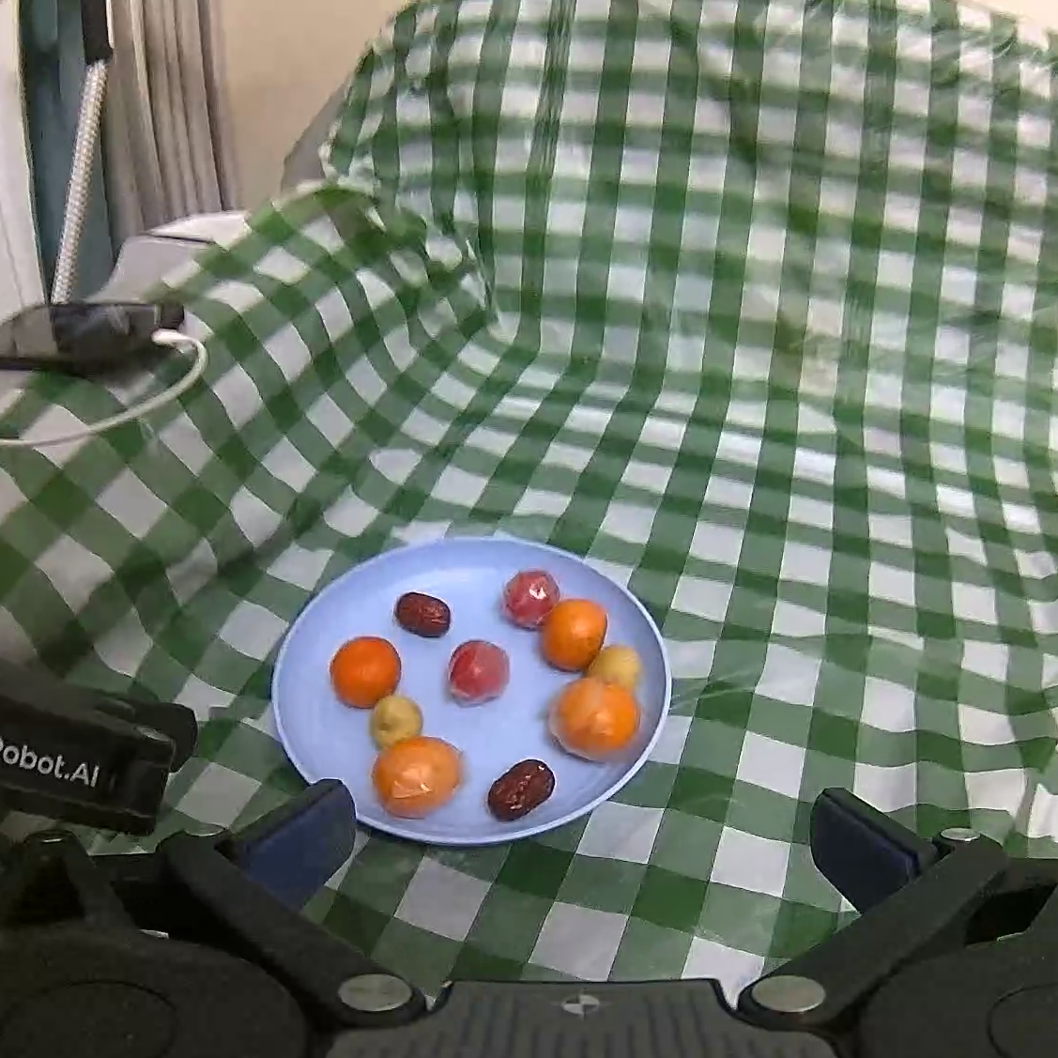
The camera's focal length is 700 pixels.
- the light blue plate - width: 200 mm
- the light blue plate depth value: 331 mm
- measured depth of the black phone: 316 mm
- the small yellow-green fruit @ (393, 718) distance from lens: 324 mm
